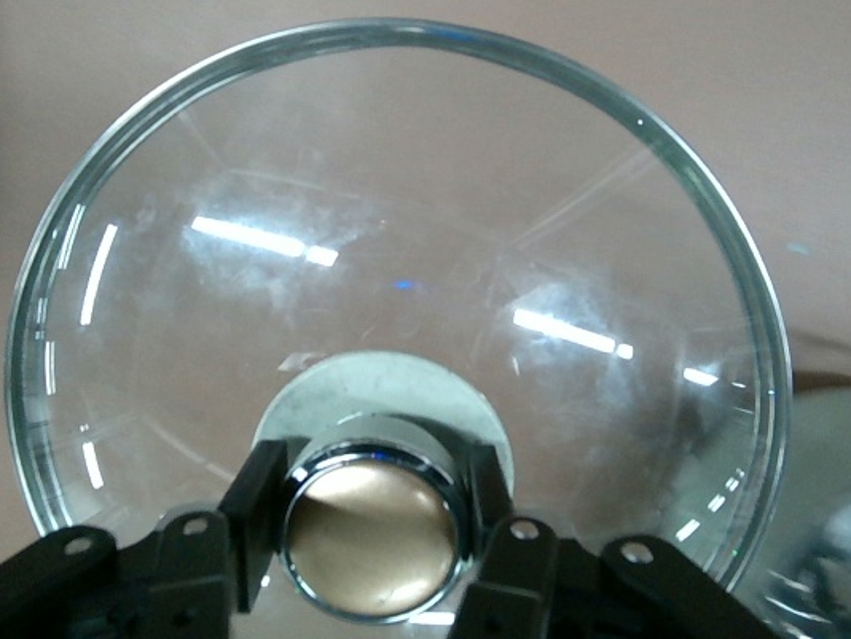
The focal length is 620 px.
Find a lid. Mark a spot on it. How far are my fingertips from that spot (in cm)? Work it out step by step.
Where the fingertips would meet: at (375, 497), depth: about 16.4 cm
Lid: at (439, 196), depth: about 42.0 cm
Ahead = object depth - fingertip depth = 42.0 - 16.4 = 25.6 cm
Right of the fingertips: about 2.7 cm
Down from the fingertips: about -10.7 cm
Straight-line distance = sqrt(ahead^2 + right^2 + down^2) = sqrt(25.6^2 + 2.7^2 + (-10.7)^2) = 27.9 cm
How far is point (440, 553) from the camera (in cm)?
13.4
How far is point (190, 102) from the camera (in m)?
0.20
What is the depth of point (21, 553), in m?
0.10
